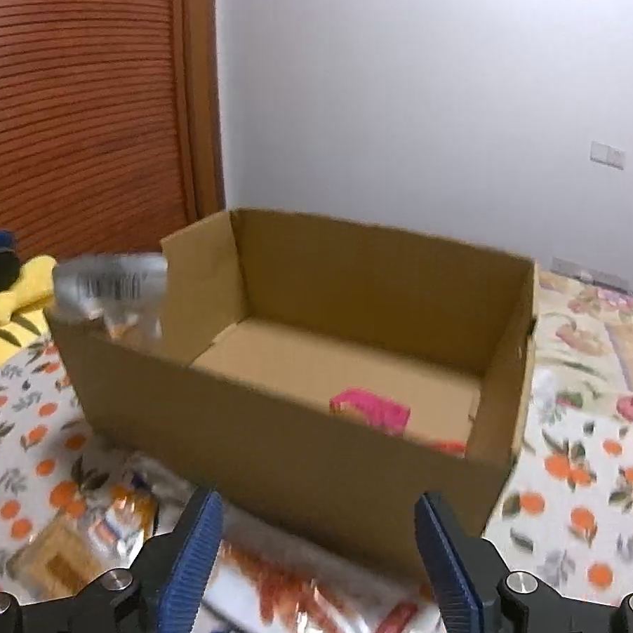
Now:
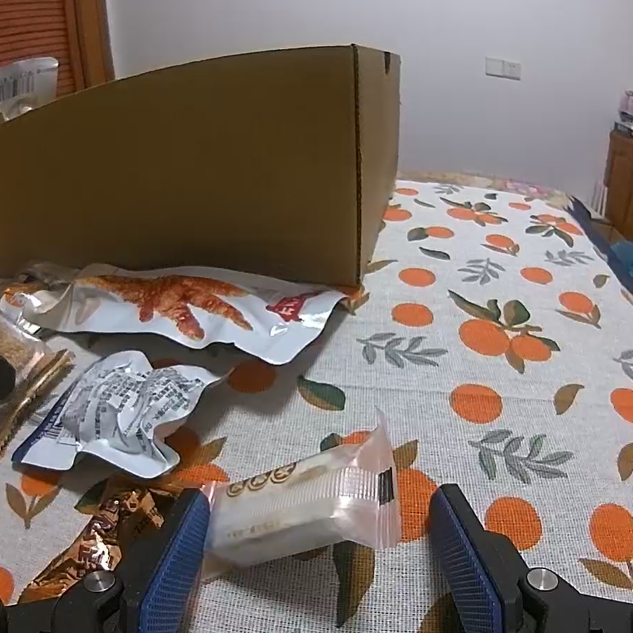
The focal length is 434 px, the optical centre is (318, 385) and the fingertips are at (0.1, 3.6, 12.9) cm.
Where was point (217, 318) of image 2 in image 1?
out of view
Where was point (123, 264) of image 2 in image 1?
[236, 501]
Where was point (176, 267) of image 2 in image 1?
[291, 537]
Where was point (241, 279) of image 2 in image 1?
[348, 579]
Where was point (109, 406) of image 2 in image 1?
out of view
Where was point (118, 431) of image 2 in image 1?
out of view
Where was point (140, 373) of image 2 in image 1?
out of view
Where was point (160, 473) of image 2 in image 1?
out of view
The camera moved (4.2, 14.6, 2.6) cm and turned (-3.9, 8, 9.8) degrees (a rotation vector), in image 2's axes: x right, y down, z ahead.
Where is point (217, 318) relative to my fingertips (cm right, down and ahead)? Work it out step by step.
Same point in image 1: out of view, so can't triangulate
Depth ≈ 17.4 cm
Right of the camera = (x - centre x) × depth / focal length = (217 - 318) × 17.4 / 434 = -4.0 cm
Down from the camera = (y - centre y) × depth / focal length = (318 - 385) × 17.4 / 434 = -2.7 cm
From the fingertips = (right, down, depth) - fingertips = (-4.0, -2.7, 17.4) - (0.1, 3.6, 12.9) = (-4.1, -6.3, 4.5) cm
Would closing now pinch that exact spot? no
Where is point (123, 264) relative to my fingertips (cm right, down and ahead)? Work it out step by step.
Same point in image 1: (236, 501)
Lens distortion: too large to triangulate
Depth ≈ 24.5 cm
Right of the camera ≈ -12.2 cm
Down from the camera ≈ -7.6 cm
From the fingertips = (right, down, depth) - fingertips = (-12.2, -7.6, 24.5) - (0.1, 3.6, 12.9) = (-12.3, -11.2, 11.6) cm
Would closing now pinch that exact spot? no
